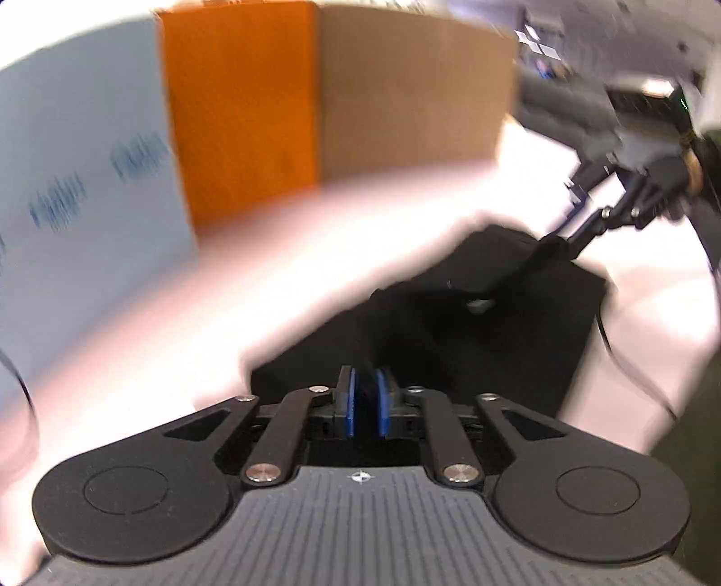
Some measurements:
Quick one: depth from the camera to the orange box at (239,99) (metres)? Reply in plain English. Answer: The orange box at (239,99) appears at a camera distance of 0.307 m.
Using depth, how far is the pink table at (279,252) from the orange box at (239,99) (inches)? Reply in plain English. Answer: The distance separating the pink table at (279,252) and the orange box at (239,99) is roughly 7.4 in.
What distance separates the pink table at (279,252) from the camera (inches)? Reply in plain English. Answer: The z-distance from the camera to the pink table at (279,252) is 15.0 in.
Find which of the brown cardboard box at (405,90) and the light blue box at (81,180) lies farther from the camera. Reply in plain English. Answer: Of the brown cardboard box at (405,90) and the light blue box at (81,180), the more distant from the viewpoint is the brown cardboard box.
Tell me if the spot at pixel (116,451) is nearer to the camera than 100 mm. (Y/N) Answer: Y
